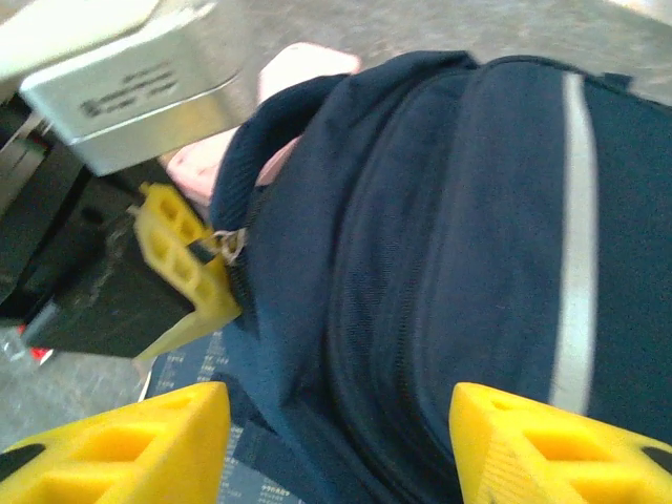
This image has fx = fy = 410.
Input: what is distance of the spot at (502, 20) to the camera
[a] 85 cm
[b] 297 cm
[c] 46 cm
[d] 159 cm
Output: c
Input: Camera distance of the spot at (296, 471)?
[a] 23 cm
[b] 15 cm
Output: a
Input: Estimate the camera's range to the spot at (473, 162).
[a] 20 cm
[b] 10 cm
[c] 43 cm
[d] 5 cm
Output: a
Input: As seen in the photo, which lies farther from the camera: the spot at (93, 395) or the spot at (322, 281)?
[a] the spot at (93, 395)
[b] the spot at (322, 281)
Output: a
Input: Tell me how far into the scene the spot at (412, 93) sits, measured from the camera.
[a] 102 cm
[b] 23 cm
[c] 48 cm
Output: b
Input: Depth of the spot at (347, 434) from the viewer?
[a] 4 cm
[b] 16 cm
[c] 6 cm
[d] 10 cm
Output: b
